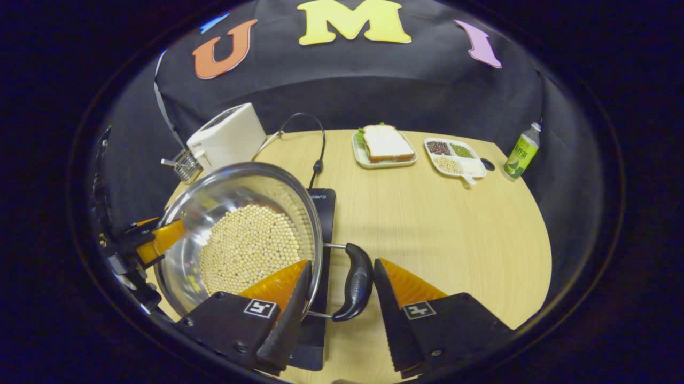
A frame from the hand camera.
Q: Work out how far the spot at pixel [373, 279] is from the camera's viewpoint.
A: Approximately 12.4 centimeters.
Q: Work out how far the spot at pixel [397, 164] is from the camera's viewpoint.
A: Approximately 36.6 centimeters.
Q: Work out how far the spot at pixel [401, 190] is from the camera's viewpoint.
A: Approximately 33.4 centimeters.
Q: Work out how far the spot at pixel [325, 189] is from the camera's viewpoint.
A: Approximately 27.3 centimeters.
